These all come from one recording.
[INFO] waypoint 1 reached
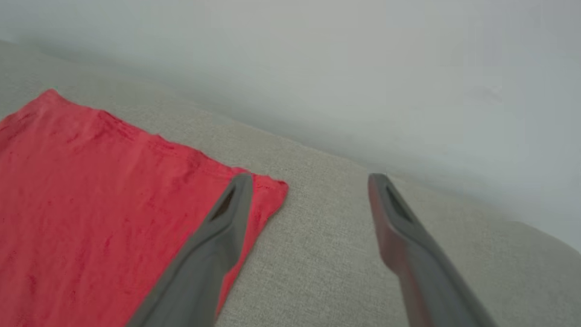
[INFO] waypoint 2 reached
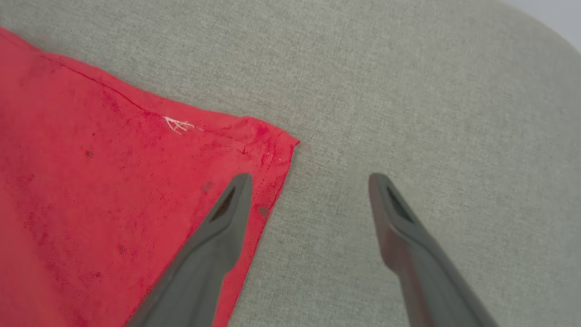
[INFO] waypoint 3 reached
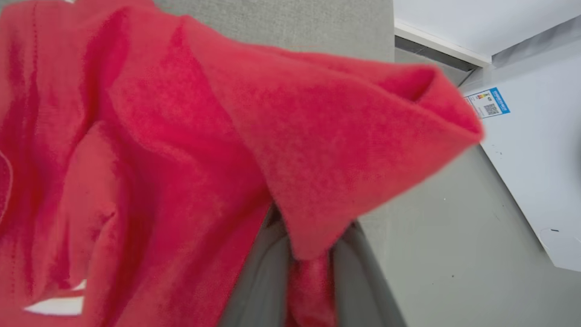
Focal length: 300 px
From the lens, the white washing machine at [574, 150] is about 0.661 m away.
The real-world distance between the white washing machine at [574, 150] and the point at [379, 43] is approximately 0.744 m.
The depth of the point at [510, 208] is 0.932 m.
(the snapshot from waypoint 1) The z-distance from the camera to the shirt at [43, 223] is 0.274 m.
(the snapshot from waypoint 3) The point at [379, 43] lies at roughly 0.252 m from the camera.
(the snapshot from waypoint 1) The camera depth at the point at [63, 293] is 0.241 m.
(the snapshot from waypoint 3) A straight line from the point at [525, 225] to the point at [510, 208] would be 0.105 m long.
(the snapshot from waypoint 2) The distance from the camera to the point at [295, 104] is 0.211 m.
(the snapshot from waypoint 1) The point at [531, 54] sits 0.308 m from the camera.
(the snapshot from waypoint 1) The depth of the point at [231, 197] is 0.094 m.
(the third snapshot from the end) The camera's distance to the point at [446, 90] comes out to 0.379 m.
